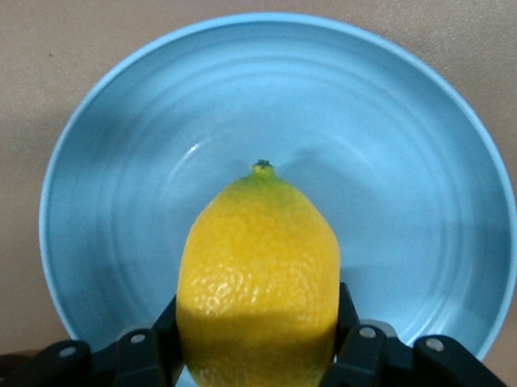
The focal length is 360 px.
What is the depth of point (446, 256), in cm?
15.7
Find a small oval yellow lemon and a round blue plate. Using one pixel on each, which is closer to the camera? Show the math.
Small oval yellow lemon: pixel (257, 286), depth ≈ 10.7 cm
Round blue plate: pixel (120, 129), depth ≈ 15.0 cm
Comparison: 10.7 < 15.0
Answer: small oval yellow lemon
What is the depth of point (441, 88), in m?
0.129
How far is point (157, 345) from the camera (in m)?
0.108
